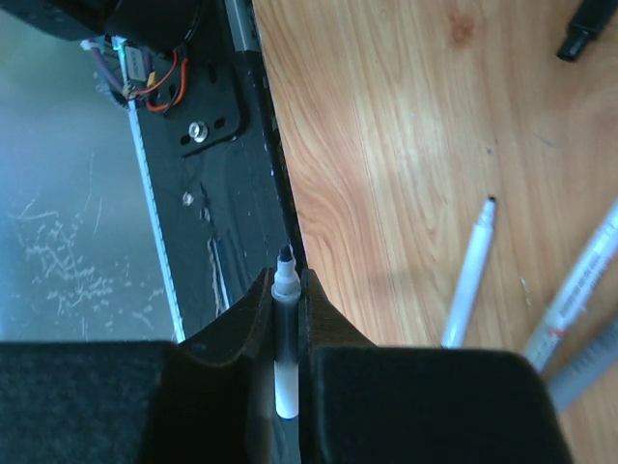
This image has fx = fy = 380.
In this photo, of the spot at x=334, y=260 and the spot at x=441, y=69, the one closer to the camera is the spot at x=441, y=69.
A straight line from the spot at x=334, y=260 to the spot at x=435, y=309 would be 6.5cm long.
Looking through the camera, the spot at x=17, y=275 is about 43.8cm away.
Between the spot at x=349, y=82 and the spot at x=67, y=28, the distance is 15.6cm.
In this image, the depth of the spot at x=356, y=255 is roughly 22.4cm.
